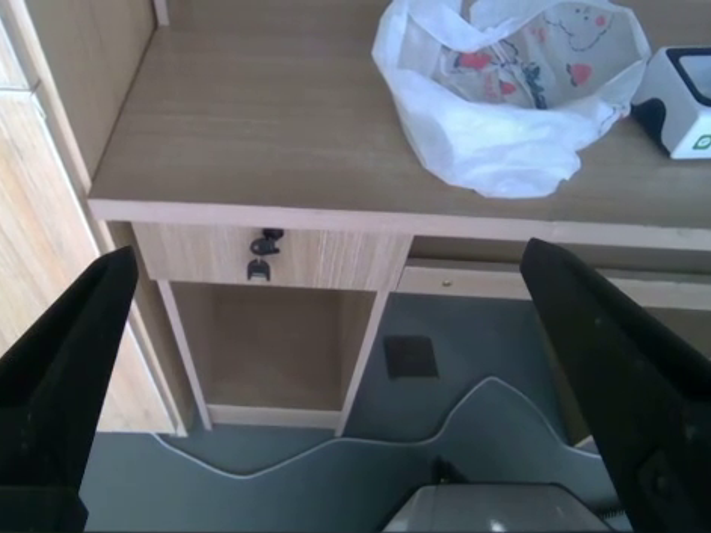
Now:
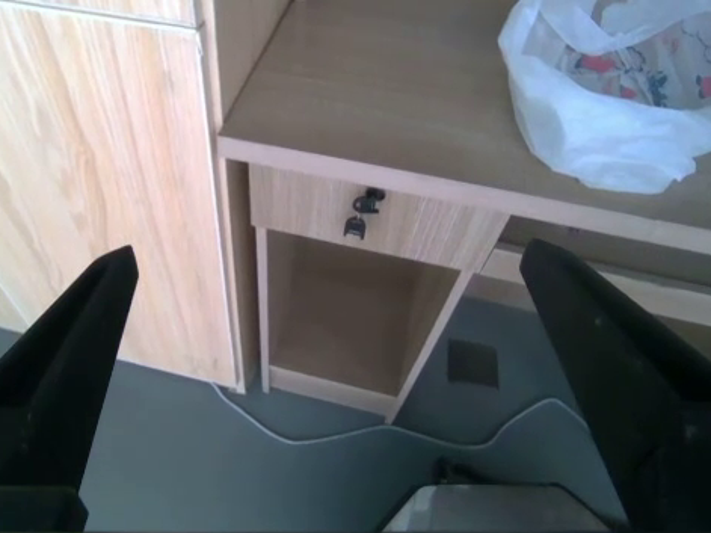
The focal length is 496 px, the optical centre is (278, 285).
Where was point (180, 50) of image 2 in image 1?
[18, 115]
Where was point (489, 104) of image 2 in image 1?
[376, 118]
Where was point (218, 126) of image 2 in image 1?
[85, 187]
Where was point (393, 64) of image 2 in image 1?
[271, 86]
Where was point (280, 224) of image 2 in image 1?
[180, 274]
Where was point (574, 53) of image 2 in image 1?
[451, 52]
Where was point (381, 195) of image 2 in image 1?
[279, 234]
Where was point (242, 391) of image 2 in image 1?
[183, 434]
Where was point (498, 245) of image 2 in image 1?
[410, 262]
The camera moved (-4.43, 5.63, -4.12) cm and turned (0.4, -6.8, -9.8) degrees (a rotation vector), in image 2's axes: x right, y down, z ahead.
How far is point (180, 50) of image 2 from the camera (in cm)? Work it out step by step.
Same point in image 1: (18, 115)
Lens distortion: small
Without the rotation = (18, 115) rotated by (-0.4, 6.8, 9.8) degrees = (119, 92)
Shift in x = 119 - 180 = -61 px
Pixels from centre = 119 - 278 = -159 px
Depth = (focal length * move right - pixels from centre * move ahead) / shift = (496 * (-4.43) - (-159) * (-4.12)) / (-61) = (-2197.28 - 655.08) / (-61) = -2852.36 / (-61) = 46.8 cm
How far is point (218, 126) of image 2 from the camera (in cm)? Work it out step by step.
Same point in image 1: (85, 187)
Lens distortion: small
Without the rotation = (85, 187) rotated by (-0.4, 6.8, 9.8) degrees = (168, 169)
Shift in x = 168 - 218 = -50 px
Pixels from centre = 168 - 278 = -110 px
Depth = (focal length * move right - pixels from centre * move ahead) / shift = (496 * (-4.43) - (-110) * (-4.12)) / (-50) = (-2197.28 - 453.2) / (-50) = -2650.48 / (-50) = 53.0 cm
